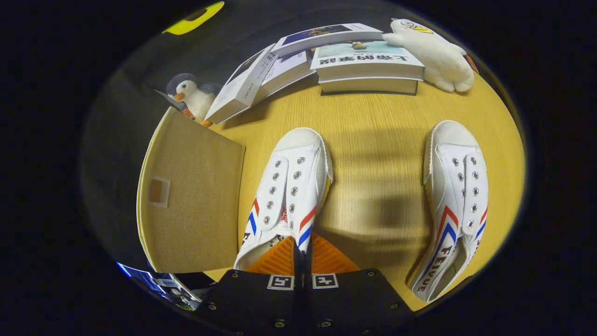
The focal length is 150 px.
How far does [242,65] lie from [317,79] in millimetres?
284

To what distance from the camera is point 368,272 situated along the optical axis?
0.064 meters

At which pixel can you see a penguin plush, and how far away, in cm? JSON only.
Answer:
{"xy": [193, 98], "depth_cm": 30.2}

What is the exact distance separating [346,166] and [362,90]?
15.0 centimetres

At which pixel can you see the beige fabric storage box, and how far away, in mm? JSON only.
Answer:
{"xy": [191, 200], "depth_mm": 163}

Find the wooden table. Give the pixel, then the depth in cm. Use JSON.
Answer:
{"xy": [373, 140], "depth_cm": 18.4}

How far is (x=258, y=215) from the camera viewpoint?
149 mm

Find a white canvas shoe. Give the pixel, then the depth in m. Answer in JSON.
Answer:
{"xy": [285, 186], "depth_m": 0.149}

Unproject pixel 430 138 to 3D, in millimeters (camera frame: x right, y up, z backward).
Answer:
(142, 46, -123)

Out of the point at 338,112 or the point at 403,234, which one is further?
the point at 338,112

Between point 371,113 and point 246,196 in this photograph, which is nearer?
point 371,113

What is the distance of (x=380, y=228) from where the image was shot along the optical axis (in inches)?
6.03

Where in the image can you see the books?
(368, 63)

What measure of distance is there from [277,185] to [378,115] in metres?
0.179

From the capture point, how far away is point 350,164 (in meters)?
0.190

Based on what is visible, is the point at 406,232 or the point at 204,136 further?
the point at 204,136

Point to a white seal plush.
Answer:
(433, 53)

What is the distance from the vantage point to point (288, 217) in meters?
0.135

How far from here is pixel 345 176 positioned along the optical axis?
0.621 ft

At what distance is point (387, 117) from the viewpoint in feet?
0.596

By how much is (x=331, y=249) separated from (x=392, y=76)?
25.4 cm

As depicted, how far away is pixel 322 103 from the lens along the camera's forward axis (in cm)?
23.6

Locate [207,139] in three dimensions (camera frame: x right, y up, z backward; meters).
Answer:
(-0.148, 0.060, -0.198)
